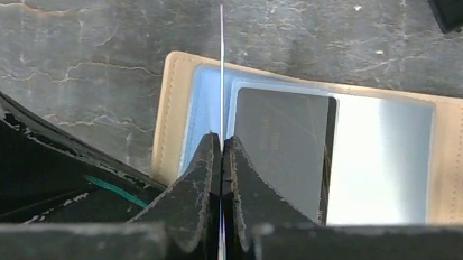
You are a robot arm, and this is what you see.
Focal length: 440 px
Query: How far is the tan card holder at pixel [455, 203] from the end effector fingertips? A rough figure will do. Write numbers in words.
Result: Thirteen centimetres
